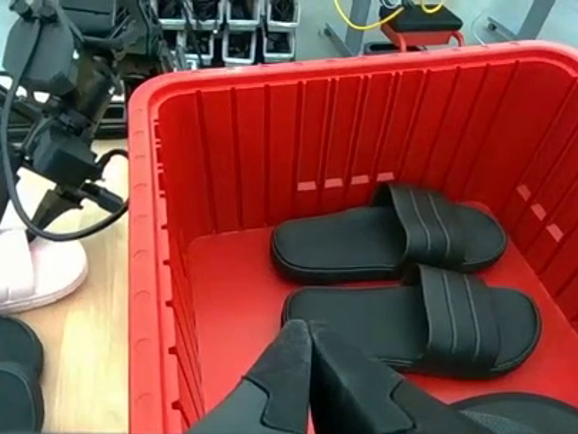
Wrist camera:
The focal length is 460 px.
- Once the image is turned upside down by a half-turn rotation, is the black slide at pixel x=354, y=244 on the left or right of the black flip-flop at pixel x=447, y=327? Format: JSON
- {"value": "right"}
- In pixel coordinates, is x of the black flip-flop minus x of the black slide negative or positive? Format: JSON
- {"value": "positive"}
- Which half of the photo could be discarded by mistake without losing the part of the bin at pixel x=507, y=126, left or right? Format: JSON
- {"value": "left"}
